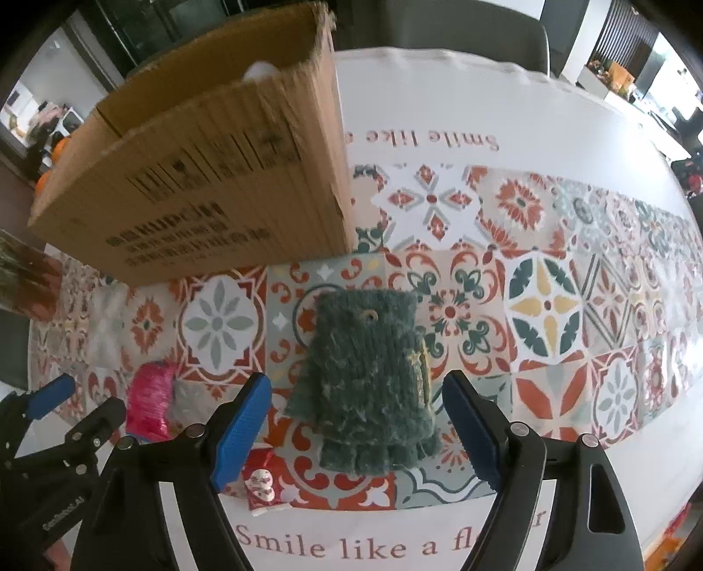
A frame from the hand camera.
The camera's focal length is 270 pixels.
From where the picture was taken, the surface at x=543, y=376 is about 6.8 inches away.
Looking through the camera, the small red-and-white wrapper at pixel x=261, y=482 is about 6.1 inches away.
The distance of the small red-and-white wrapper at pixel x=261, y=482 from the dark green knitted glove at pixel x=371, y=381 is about 4.4 inches.
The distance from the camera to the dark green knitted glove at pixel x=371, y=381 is 6.2 inches.
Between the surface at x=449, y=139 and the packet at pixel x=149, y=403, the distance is 14.6 inches.
